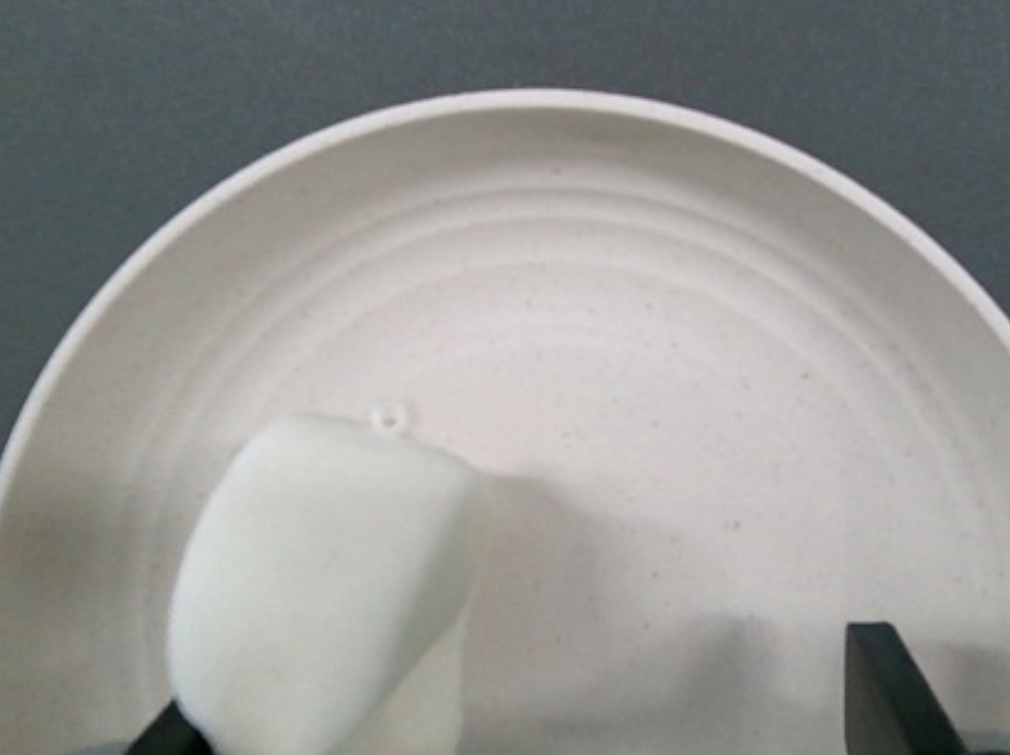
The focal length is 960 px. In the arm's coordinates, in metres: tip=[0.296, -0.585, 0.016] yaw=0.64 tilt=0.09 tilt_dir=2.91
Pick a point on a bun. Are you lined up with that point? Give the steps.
Bun: at (324, 660)
Spot straight below the gripper: (582, 648)
Error right in the picture ≈ -0.026 m
Error up in the picture ≈ 0.021 m
Picture right, in the arm's axes = (cos(yaw), sin(yaw)) = (cos(0.64), sin(0.64)) = (0.802, 0.597)
Picture up, in the arm's axes = (-sin(yaw), cos(yaw)) = (-0.597, 0.802)
Move = error right * picture right + error up * picture up = -0.026 * (0.802, 0.597) + 0.021 * (-0.597, 0.802) = (-0.033, 0.001) m
New position = tip + move = (0.296, -0.585) + (-0.033, 0.001) = (0.263, -0.584) m
Length of the move = sqrt((-0.033)^2 + 0.001^2) = 0.033 m
Lined up (within 0.02 m)? 0.033 >= 0.02, so no
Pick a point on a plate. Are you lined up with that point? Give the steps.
Plate: at (700, 344)
Spot straight below the gripper: (582, 648)
Error right in the picture ≈ 0.023 m
Error up in the picture ≈ 0.058 m
Picture right, in the arm's axes = (cos(yaw), sin(yaw)) = (cos(0.64), sin(0.64)) = (0.802, 0.597)
Picture up, in the arm's axes = (-sin(yaw), cos(yaw)) = (-0.597, 0.802)
Move = error right * picture right + error up * picture up = 0.023 * (0.802, 0.597) + 0.058 * (-0.597, 0.802) = (-0.016, 0.060) m
New position = tip + move = (0.296, -0.585) + (-0.016, 0.060) = (0.280, -0.525) m
Length of the move = sqrt((-0.016)^2 + 0.060^2) = 0.062 m
Lined up (within 0.02 m)? 0.062 >= 0.02, so no
